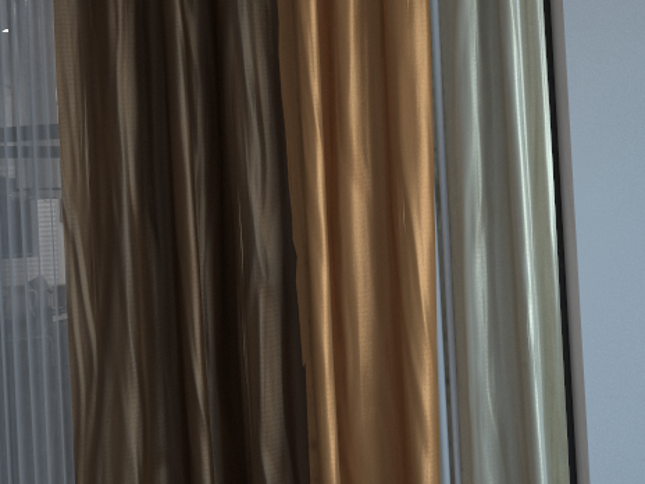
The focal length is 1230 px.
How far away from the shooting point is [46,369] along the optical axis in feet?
7.14

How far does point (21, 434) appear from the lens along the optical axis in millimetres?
2182

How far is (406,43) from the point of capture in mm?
2052

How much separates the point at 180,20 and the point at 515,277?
70cm

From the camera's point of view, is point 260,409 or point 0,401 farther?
point 0,401

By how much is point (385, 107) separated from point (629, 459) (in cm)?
72

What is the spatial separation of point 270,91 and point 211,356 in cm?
47

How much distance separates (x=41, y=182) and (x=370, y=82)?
2.01 ft

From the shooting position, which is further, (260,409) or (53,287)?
(53,287)

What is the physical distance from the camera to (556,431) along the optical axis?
2090mm

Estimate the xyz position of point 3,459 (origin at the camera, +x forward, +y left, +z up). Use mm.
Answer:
(2213, 582, -398)

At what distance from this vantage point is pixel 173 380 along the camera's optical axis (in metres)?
2.09

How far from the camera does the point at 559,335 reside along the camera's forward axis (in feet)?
6.84

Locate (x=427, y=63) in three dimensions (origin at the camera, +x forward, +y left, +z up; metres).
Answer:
(2.06, -0.17, 0.30)

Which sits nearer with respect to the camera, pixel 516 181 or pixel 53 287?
pixel 516 181

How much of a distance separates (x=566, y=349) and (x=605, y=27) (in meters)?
0.61

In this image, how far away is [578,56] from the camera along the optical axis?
2.15 metres

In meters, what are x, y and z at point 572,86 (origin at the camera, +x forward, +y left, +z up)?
(2.15, -0.42, 0.26)

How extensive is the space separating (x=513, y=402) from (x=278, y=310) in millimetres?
416

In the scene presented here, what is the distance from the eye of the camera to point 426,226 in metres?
2.04

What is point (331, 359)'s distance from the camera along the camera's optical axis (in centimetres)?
204
